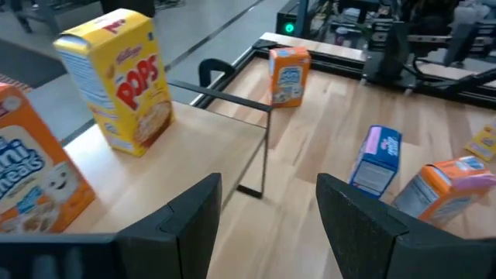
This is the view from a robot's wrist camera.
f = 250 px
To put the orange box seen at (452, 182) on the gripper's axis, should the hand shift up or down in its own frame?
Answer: In the end effector's frame, the vertical direction toward the orange box seen at (452, 182) is down.
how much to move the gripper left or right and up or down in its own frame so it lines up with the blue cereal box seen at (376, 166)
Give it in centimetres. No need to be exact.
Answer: In gripper coordinates, pointing the fingers straight at the blue cereal box seen at (376, 166) calls for a shift of 14 centimetres right and 8 centimetres down.
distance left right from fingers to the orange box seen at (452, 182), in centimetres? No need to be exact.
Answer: For the orange box seen at (452, 182): 22 centimetres right.
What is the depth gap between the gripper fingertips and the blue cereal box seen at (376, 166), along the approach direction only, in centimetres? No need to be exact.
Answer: It's 18 centimetres.
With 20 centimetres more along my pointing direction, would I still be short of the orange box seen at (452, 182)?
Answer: No
